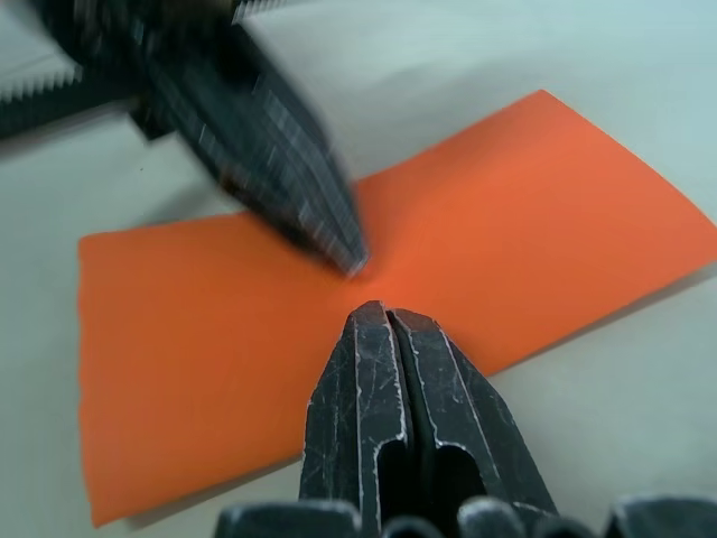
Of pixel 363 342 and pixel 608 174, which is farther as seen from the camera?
pixel 608 174

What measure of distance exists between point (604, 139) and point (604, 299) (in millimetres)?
50

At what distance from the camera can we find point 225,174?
108mm

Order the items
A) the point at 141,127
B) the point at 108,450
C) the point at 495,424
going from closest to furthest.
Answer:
the point at 495,424 < the point at 108,450 < the point at 141,127

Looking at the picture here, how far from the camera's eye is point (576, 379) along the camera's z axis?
0.297ft

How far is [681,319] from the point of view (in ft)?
0.309

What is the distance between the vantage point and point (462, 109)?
0.462ft

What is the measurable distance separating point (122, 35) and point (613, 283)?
0.129 metres

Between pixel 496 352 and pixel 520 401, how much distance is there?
12mm

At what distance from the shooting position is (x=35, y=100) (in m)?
0.102

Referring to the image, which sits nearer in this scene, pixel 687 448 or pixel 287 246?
pixel 687 448

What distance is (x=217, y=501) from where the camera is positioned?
0.267ft

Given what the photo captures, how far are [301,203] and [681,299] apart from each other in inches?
3.49

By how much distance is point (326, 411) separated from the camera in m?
0.064

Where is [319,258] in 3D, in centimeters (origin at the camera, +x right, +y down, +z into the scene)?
(-1.0, -0.2, 11.3)

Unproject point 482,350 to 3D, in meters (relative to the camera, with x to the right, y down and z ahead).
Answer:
(0.027, 0.019, 0.097)

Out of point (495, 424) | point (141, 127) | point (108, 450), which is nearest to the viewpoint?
point (495, 424)

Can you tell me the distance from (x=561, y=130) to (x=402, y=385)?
9.8cm

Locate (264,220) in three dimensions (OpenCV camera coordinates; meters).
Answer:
(-0.025, -0.012, 0.116)

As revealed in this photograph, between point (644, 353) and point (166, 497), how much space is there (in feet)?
0.330

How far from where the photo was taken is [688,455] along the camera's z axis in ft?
0.263

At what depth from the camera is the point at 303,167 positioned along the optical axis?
10.6 cm

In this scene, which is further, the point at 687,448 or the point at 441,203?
the point at 441,203
